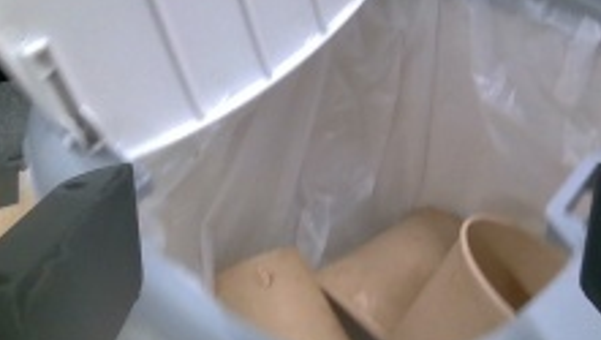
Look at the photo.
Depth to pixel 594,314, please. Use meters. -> 0.122
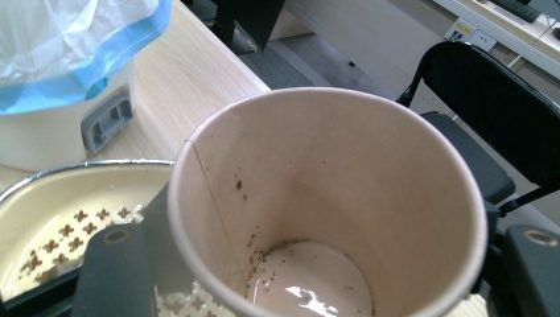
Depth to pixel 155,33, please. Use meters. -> 0.237
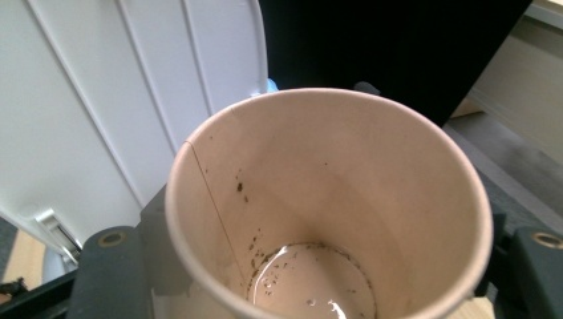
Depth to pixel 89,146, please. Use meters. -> 0.144
